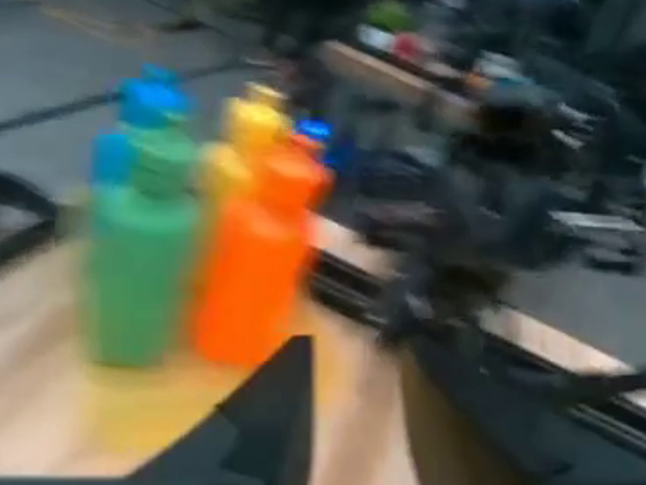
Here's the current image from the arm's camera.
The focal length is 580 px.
| farther object (the spot at pixel (243, 374) | the spot at pixel (32, 45)) | spot at pixel (32, 45) |
| proximity winner the spot at pixel (537, 363) vs the spot at pixel (66, 259) | spot at pixel (66, 259) |
| measured distance the spot at pixel (537, 363) to the spot at pixel (630, 333) (metres) | 2.480 |
| camera range to the spot at pixel (583, 296) (metres) | 2.898 |
| Euclidean the spot at pixel (32, 45)–the spot at pixel (489, 241) (metres) | 3.612 |
| the spot at pixel (630, 333) depth estimate (metres) | 2.730 |
| depth at the spot at pixel (489, 241) (metres) | 0.359 |
| Euclidean distance the spot at pixel (243, 374) to the spot at pixel (583, 296) (metres) | 2.790 |
